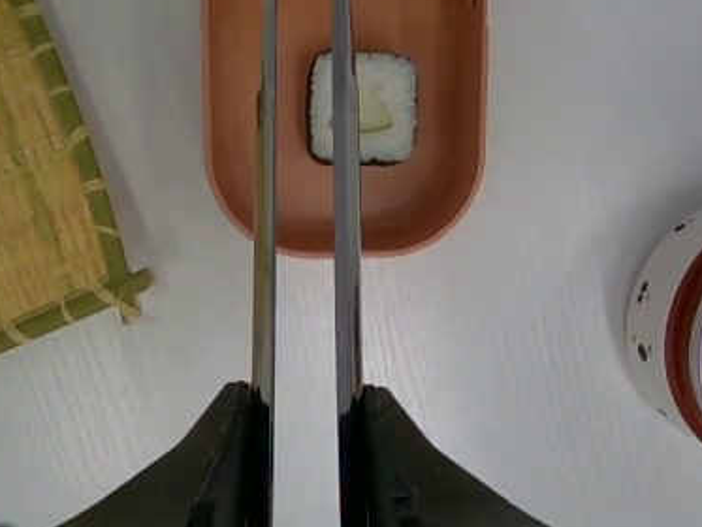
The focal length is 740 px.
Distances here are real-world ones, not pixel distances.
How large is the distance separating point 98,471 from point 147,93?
161 millimetres

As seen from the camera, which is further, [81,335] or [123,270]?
[81,335]

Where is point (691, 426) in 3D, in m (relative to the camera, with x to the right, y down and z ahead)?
(0.134, 0.065, 0.290)

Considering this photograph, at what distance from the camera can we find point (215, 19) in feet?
0.937

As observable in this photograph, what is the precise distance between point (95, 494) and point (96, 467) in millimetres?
12

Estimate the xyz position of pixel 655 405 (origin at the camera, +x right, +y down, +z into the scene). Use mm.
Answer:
(131, 62, 318)

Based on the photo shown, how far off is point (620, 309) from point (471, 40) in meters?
0.139

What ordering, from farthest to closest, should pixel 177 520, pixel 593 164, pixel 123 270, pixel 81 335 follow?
1. pixel 593 164
2. pixel 81 335
3. pixel 123 270
4. pixel 177 520

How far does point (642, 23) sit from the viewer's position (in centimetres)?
31.9

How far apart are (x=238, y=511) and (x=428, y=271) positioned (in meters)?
0.221

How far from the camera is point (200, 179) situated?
30.2 centimetres

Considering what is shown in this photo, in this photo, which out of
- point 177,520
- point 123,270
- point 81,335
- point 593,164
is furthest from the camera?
point 593,164

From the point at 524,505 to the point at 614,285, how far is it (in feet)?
0.357

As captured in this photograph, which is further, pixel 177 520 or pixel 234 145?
pixel 234 145

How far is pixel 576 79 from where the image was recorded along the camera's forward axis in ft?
1.043

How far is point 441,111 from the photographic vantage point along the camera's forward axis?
0.998 ft

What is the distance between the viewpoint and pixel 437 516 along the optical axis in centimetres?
8.1

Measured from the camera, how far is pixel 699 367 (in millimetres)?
276

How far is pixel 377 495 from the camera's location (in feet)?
0.347

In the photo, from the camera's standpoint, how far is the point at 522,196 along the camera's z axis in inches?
12.61

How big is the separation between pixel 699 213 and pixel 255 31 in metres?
0.198

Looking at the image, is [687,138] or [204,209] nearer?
[204,209]

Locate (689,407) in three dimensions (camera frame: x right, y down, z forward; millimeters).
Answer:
(131, 56, 285)
